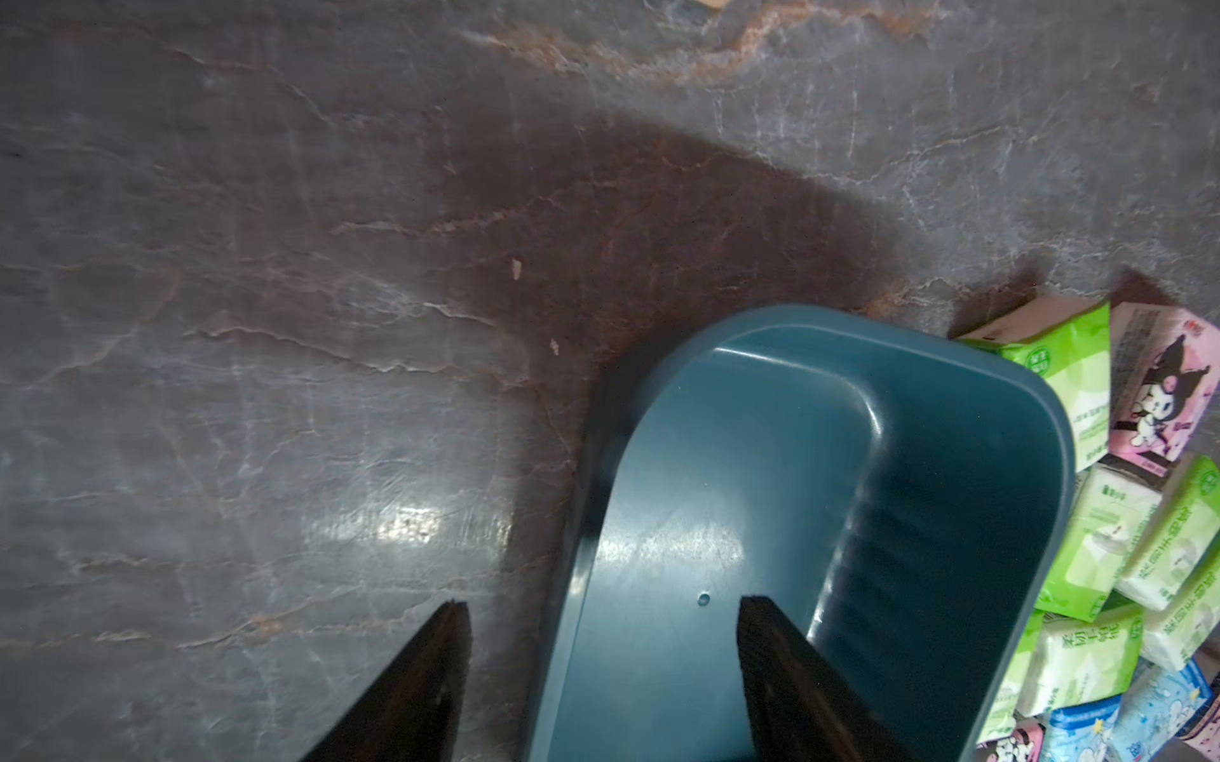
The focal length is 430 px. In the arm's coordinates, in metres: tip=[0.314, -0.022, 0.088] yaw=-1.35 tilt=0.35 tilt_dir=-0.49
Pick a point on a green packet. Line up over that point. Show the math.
Green packet: at (1052, 334)
Spot straight below the gripper: (560, 473)
Gap right in the image ≈ 0.198 m
Gap up in the image ≈ 0.048 m
Image right, in the arm's axes = (cos(yaw), sin(yaw)) = (cos(-1.35), sin(-1.35)) = (0.219, -0.976)
Image up, in the arm's axes = (-sin(yaw), cos(yaw)) = (0.976, 0.219)
Move = gap right · image right + gap up · image up = 0.198 · (0.219, -0.976) + 0.048 · (0.976, 0.219) = (0.090, -0.183) m
Goal = tip + move = (0.314, -0.022) + (0.090, -0.183) = (0.404, -0.205) m
Distance to move = √(0.090² + (-0.183)²) = 0.204 m
Already lined up (within 0.02 m)? 0.204 ≥ 0.02, so no
